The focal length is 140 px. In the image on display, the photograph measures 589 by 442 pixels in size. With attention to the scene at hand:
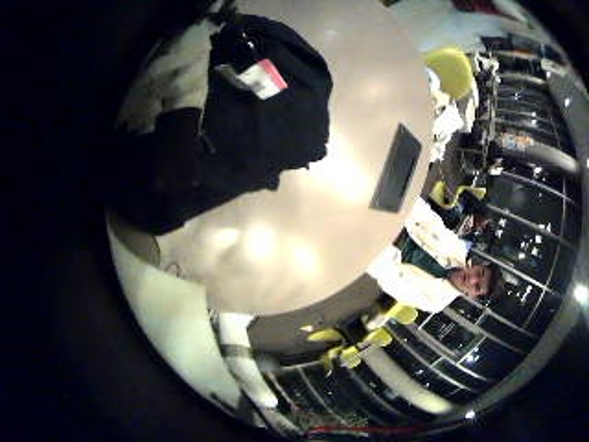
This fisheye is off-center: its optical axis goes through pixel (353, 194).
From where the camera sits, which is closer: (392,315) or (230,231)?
(230,231)

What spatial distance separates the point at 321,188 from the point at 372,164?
12.9 centimetres

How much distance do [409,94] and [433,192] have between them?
2.25 metres

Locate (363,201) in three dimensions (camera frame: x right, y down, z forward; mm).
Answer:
(23, 16, 324)

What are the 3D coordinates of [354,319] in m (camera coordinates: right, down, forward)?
(0.012, 2.468, 2.141)

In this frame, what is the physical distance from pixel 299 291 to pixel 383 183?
1.167 feet

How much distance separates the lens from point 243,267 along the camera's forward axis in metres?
0.20

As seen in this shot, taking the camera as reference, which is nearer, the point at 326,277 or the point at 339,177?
the point at 339,177

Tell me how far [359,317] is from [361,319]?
0.06 m

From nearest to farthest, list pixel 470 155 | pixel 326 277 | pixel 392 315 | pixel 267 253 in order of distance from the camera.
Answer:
1. pixel 267 253
2. pixel 326 277
3. pixel 392 315
4. pixel 470 155

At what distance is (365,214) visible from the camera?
0.34 m

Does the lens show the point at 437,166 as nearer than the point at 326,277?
No

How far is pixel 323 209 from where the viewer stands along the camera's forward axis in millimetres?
268

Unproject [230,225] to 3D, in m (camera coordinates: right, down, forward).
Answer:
(-0.201, 0.050, 0.175)

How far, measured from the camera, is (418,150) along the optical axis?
389 millimetres

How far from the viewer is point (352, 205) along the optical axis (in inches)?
12.13

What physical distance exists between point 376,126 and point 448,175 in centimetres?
286.2

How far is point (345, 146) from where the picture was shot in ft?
0.83

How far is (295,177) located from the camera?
219mm

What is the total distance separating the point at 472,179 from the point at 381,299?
3683mm

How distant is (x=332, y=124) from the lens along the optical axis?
0.23 m

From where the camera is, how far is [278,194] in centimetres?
21.1

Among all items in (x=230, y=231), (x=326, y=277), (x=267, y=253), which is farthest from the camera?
(x=326, y=277)
